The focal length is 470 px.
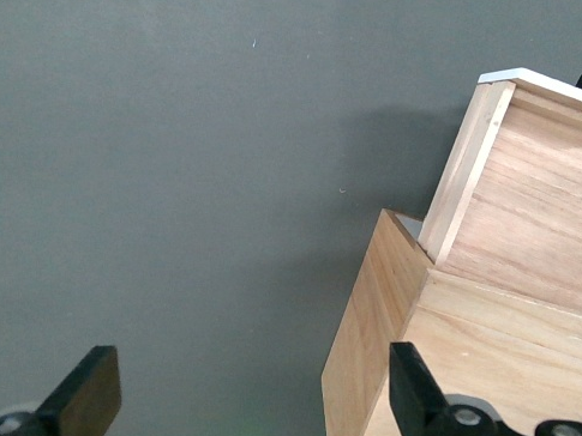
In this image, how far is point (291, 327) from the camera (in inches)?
25.39

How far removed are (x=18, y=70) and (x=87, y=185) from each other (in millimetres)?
159

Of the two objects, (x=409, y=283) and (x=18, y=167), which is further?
(x=18, y=167)

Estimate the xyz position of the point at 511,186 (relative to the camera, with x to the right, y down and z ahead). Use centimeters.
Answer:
(22.5, -3.3, 47.4)

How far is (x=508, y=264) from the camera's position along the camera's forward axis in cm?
49.4

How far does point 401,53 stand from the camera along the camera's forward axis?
540 millimetres

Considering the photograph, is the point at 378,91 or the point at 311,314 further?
the point at 311,314

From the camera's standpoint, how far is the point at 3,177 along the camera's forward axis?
1.931ft

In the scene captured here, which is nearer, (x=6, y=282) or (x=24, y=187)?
(x=24, y=187)

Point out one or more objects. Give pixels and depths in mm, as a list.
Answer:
- open drawer [565, 211]: 479 mm
- box [474, 385]: 414 mm

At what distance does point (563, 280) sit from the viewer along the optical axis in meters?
0.496

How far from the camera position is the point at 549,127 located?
1.491ft

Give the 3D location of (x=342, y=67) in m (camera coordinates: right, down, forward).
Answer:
(0.061, -0.179, 0.546)

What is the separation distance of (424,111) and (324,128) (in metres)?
0.122

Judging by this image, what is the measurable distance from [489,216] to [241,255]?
1.001 ft

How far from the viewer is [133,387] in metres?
0.675

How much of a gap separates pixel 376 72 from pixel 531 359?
34.4 centimetres

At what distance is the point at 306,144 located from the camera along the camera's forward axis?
57.2 cm
